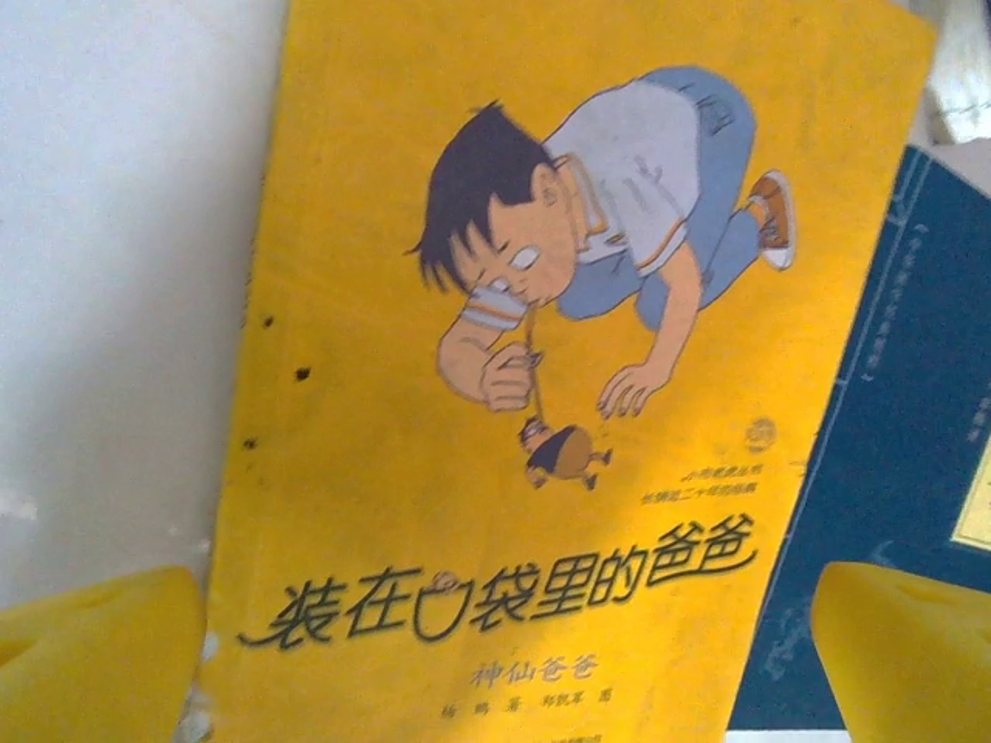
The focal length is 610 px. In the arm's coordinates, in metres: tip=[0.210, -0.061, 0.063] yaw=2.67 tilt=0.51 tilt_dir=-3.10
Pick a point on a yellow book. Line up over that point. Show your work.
Yellow book: at (569, 232)
Where the gripper would land: (426, 506)
Error right in the picture ≈ 0.033 m
Error up in the picture ≈ 0.056 m
Picture right, in the arm's axes = (cos(yaw), sin(yaw)) = (cos(2.67), sin(2.67)) = (-0.891, 0.454)
Picture up, in the arm's axes = (-sin(yaw), cos(yaw)) = (-0.454, -0.891)
Move = error right × picture right + error up × picture up = 0.033 × (-0.891, 0.454) + 0.056 × (-0.454, -0.891) = (-0.055, -0.035) m
New position = tip + move = (0.210, -0.061) + (-0.055, -0.035) = (0.155, -0.096) m
Length of the move = √((-0.055)² + (-0.035)²) = 0.065 m
Lined up to begin with (within 0.02 m)? 0.065 ≥ 0.02, so no
